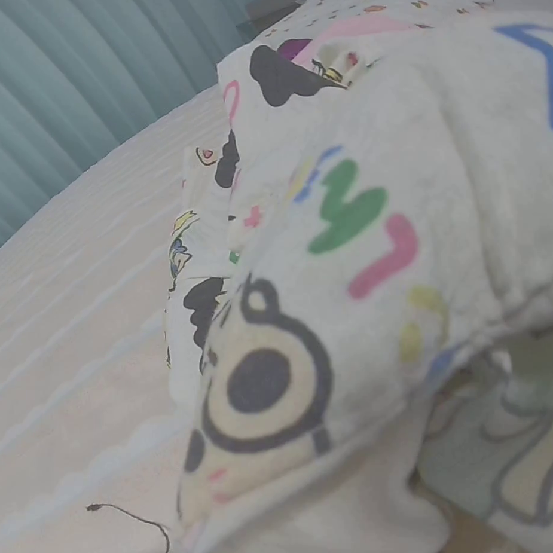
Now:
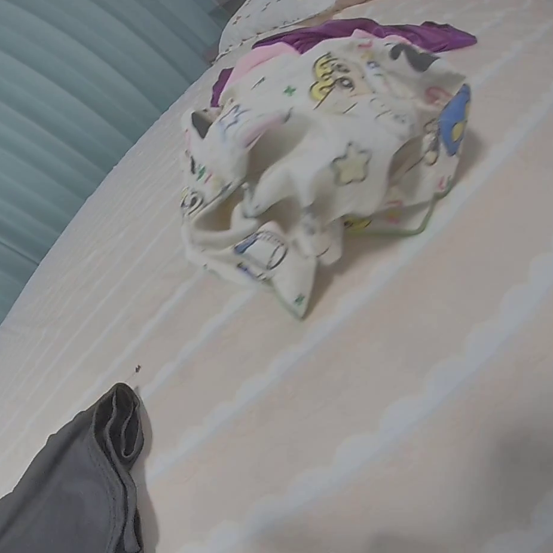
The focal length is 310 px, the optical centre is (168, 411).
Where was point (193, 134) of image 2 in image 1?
[247, 98]
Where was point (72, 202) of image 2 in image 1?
[39, 200]
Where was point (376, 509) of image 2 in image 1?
out of view
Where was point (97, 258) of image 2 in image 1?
[33, 285]
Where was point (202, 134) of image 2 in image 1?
[277, 99]
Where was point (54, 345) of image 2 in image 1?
out of view
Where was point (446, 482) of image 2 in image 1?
out of view
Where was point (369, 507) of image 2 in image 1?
out of view
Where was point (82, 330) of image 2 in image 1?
out of view
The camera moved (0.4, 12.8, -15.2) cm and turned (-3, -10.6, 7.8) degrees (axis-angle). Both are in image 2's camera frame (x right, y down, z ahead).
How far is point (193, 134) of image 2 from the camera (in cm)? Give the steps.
Match in image 1: (247, 98)
Lens distortion: too large to triangulate
Depth ≈ 22.1 cm
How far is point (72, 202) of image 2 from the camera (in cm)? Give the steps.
Match in image 1: (39, 200)
Lens distortion: too large to triangulate
Depth ≈ 133.4 cm
